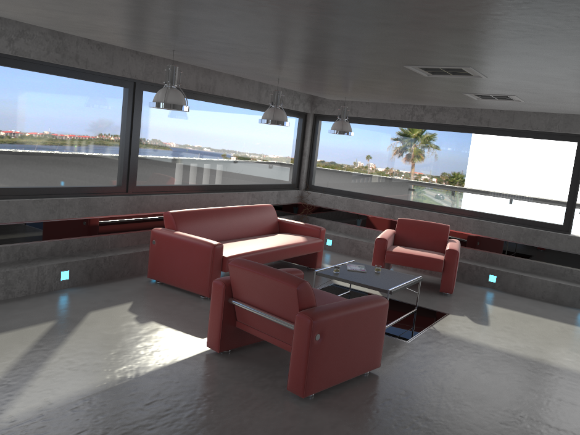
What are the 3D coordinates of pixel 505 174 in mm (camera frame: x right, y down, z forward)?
(3446, -693, 8801)

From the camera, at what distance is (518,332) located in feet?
21.0

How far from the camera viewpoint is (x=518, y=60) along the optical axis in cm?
387

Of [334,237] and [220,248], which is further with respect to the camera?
[334,237]

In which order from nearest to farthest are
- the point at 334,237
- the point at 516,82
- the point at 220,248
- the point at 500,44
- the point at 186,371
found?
1. the point at 500,44
2. the point at 186,371
3. the point at 516,82
4. the point at 220,248
5. the point at 334,237

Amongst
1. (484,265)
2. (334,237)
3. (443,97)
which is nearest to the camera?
(443,97)

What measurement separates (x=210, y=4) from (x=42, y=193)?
3.90 meters

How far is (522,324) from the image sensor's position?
6.71 meters

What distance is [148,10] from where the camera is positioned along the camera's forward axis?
3520mm

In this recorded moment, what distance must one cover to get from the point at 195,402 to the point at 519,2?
3.19 metres

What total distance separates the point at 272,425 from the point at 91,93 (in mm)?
4610

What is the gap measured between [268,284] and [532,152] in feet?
19.7

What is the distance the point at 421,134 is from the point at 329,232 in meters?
2.39

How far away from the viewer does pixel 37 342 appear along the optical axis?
461cm

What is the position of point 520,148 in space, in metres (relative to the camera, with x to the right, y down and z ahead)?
(3.63, -1.09, 8.65)

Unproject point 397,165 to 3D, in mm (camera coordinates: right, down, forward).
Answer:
(1910, -937, 9779)

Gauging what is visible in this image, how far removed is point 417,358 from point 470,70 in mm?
2666

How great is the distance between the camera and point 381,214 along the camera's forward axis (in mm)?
9796

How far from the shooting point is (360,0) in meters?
2.72

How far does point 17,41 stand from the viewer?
5507mm

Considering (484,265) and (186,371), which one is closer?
(186,371)

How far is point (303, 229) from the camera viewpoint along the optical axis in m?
8.32

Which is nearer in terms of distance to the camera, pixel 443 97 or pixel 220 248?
pixel 220 248
